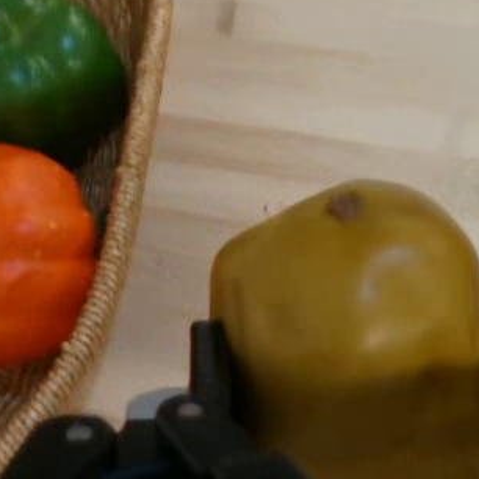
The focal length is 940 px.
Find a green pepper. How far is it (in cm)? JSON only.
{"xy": [22, 55], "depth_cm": 35.9}
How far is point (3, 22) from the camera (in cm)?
36.2
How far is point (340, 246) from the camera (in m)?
0.17
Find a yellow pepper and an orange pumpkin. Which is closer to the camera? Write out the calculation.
Yellow pepper: at (354, 306), depth ≈ 16.0 cm
Orange pumpkin: at (10, 234), depth ≈ 32.8 cm
Compare the depths: 16.0 < 32.8
Closer: yellow pepper
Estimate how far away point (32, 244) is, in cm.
32.8
